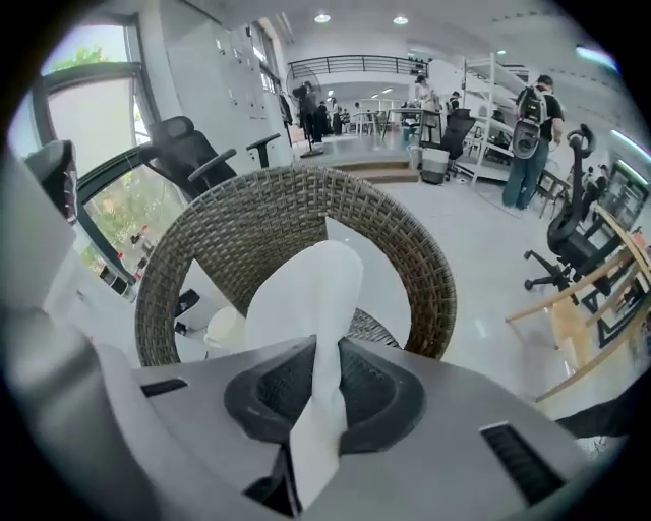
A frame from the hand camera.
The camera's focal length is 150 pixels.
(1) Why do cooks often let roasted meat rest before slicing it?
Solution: Resting helps the meat keep more of its juices when it is cut.
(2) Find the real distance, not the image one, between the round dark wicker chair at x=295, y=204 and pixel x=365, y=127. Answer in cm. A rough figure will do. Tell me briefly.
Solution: Close to 553 cm.
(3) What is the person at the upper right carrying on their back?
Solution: A backpack
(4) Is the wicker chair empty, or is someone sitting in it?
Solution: Nobody is sitting in the wicker chair.
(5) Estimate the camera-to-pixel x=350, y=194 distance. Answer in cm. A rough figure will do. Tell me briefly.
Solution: Its depth is about 24 cm.
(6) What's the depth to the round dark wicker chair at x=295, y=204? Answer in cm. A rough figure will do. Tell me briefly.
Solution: 27 cm.
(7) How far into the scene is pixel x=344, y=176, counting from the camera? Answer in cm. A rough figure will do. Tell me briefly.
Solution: Maybe 23 cm.
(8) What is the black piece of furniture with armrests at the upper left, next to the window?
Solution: An office chair
